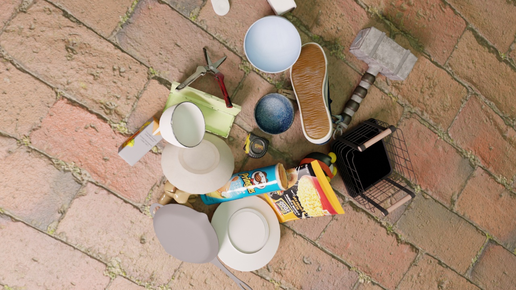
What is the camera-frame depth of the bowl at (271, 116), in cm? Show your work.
Edges: (274, 92), (274, 134)
Actual size across the view ≈ 11.5 cm
Apparent size = 134 - 92 = 42 px
Focal length ≈ 370 px
Distance = focal length * actual size / apparent size = 370 * 11.5 / 42 = 101.3 cm
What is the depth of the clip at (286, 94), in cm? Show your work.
Edges: (277, 91), (296, 98)
Actual size across the view ≈ 5.7 cm
Apparent size = sqrt((296 - 277)^2 + (98 - 91)^2) = 20 px
Distance = focal length * actual size / apparent size = 370 * 5.7 / 20 = 105.5 cm
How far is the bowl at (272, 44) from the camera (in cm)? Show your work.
Edges: (243, 45), (301, 45)
Actual size across the view ≈ 15.5 cm
Apparent size = 301 - 243 = 58 px
Distance = focal length * actual size / apparent size = 370 * 15.5 / 58 = 98.9 cm
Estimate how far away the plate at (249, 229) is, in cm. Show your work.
Edges: (245, 197), (245, 271)
Actual size across the view ≈ 20.3 cm
Apparent size = 271 - 197 = 74 px
Distance = focal length * actual size / apparent size = 370 * 20.3 / 74 = 101.5 cm
